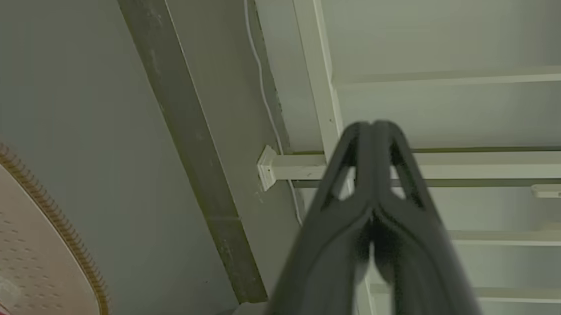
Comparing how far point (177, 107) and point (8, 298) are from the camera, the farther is point (177, 107).
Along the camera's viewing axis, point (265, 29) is 105.7 cm out.
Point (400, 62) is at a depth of 103.6 cm.
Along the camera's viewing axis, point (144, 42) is 75.3 cm out.
